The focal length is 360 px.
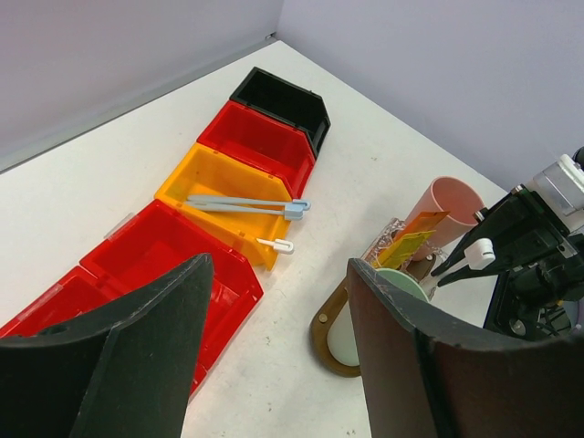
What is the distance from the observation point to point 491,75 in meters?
0.736

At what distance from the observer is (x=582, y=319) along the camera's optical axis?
654mm

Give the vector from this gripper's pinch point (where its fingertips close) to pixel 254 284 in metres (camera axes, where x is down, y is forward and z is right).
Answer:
(0.061, 0.309, -0.041)

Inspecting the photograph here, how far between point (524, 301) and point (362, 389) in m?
0.355

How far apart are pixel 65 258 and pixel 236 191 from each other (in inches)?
9.93

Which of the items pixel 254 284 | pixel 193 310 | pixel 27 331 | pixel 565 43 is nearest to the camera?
pixel 193 310

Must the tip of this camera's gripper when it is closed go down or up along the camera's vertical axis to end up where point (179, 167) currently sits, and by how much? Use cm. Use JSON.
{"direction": "up", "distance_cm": 9.4}

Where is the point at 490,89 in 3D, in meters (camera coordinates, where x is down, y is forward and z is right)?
(-0.282, 0.752, 0.424)

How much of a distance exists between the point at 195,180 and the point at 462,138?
0.631 meters

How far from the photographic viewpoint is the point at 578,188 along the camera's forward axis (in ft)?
0.923

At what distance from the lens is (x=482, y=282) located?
64.0cm

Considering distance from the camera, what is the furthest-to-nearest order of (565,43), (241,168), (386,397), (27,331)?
(565,43)
(241,168)
(27,331)
(386,397)

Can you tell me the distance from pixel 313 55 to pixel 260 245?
658 mm

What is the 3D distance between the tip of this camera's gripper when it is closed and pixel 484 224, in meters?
0.308

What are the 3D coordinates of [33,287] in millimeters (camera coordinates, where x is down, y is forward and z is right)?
(78, 428, -310)

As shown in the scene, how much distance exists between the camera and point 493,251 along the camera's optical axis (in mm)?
342

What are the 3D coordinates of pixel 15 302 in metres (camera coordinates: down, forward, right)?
(0.093, 0.414, -0.320)

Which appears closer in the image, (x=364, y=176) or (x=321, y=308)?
(x=321, y=308)

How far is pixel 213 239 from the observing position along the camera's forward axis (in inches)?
17.50

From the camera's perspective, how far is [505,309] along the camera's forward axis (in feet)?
1.979

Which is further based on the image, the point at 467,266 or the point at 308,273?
the point at 308,273

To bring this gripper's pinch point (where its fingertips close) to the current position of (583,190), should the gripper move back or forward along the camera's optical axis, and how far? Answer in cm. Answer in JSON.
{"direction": "forward", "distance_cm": 13.1}

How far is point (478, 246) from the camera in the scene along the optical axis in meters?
0.348

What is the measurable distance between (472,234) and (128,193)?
1.540 ft

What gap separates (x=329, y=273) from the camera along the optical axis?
1.833ft

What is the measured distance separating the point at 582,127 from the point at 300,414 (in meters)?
0.755

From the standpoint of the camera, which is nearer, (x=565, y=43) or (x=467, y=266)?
(x=467, y=266)
